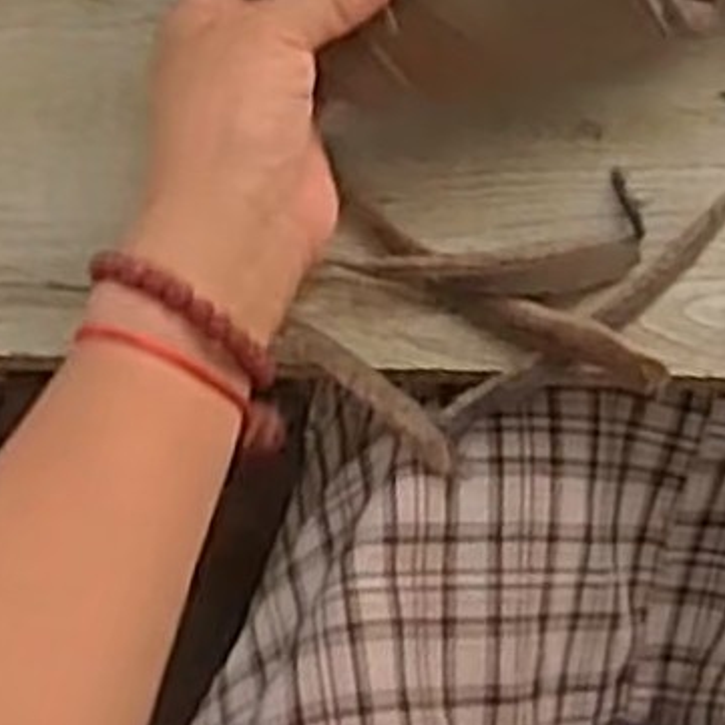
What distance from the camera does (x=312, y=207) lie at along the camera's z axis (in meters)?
0.476

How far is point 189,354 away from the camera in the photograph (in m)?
0.447

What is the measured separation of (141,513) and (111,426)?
2.6 cm

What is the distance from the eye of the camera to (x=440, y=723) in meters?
0.525

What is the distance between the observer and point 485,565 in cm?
54.6

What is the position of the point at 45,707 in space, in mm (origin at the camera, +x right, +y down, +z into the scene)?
(-83, 92, 408)

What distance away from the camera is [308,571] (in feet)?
1.852

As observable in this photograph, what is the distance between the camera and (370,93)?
0.527 m

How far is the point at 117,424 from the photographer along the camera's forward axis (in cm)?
43.6

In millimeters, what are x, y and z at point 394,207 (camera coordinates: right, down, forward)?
(13, -58, 563)

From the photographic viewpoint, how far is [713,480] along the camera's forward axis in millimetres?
598

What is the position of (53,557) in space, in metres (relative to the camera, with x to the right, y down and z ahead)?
(-0.084, 0.054, 0.422)

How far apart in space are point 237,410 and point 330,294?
0.098 metres

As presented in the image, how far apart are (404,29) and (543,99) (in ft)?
0.267

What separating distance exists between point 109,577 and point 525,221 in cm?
22.0

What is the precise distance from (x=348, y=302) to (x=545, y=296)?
0.237ft

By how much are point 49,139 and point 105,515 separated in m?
0.211

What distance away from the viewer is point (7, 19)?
1.994ft
